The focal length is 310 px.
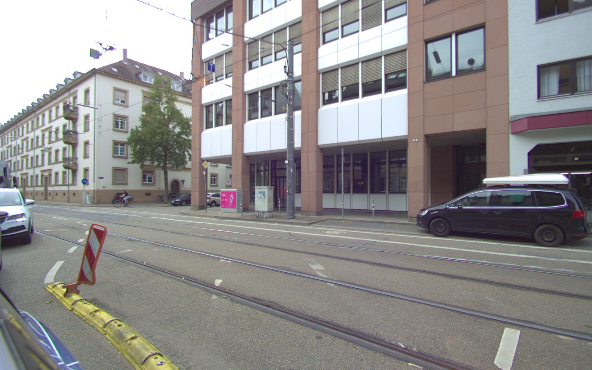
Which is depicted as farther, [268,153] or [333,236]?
[268,153]

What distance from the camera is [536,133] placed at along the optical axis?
36.0ft

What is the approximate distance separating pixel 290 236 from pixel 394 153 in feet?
44.1

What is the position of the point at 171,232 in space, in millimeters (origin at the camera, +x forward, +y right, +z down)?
(11365, -4434, 1743)

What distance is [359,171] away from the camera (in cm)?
2046

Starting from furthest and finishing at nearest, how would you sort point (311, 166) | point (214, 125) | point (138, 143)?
1. point (138, 143)
2. point (214, 125)
3. point (311, 166)

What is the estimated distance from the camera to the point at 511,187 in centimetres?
952

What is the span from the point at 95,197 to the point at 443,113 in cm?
3702

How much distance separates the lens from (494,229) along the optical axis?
377 inches

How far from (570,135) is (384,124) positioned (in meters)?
6.60

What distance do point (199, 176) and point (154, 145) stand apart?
13.2m

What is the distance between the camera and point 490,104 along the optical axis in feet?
38.8

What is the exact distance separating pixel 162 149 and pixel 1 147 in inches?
2614

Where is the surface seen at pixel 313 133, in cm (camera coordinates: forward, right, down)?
(1696, 120, -270)

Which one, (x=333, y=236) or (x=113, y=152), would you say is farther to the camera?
(x=113, y=152)

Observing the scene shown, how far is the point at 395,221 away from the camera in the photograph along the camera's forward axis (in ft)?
45.7

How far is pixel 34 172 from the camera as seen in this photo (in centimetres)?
5248

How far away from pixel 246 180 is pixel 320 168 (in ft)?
19.6

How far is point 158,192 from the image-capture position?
41412 mm

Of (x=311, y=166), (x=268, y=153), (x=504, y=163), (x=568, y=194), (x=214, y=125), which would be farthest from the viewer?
(x=214, y=125)

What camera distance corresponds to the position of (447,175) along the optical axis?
16373 mm

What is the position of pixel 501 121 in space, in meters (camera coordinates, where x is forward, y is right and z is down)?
(11.60, 7.91, -2.30)

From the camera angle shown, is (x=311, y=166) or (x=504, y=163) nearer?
(x=504, y=163)
